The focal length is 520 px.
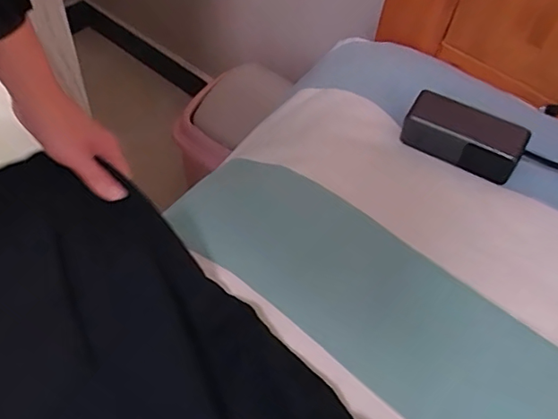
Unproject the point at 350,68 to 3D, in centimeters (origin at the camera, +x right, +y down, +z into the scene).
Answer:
(10.1, -20.0, 74.1)

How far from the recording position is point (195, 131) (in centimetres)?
98.2

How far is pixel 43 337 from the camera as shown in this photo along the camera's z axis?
42.1cm

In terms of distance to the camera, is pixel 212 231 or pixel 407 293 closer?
pixel 407 293

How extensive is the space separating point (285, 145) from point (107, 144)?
233mm

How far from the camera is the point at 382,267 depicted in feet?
1.859

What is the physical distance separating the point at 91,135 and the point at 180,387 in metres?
0.234

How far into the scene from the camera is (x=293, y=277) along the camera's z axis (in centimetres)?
61.6

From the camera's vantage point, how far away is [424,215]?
22.66 inches

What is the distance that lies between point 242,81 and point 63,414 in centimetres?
76.6

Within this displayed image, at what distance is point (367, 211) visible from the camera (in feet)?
1.891

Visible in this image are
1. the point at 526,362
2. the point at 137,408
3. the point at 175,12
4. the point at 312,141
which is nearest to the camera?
the point at 137,408

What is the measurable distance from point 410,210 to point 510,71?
10.40 inches

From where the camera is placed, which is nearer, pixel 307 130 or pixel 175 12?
pixel 307 130

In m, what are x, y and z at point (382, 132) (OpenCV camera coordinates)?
(0.126, -0.094, 0.643)

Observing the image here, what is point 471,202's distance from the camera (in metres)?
0.584

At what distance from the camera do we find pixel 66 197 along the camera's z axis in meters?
0.441

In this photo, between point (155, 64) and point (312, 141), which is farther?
point (155, 64)

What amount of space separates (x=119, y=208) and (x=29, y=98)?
119mm

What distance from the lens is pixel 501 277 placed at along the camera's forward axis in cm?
54.6

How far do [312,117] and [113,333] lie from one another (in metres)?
0.364

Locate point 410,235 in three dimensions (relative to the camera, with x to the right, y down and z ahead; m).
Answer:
(0.140, 0.028, 0.562)

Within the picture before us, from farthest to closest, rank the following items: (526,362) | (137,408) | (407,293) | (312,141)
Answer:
(312,141), (407,293), (526,362), (137,408)
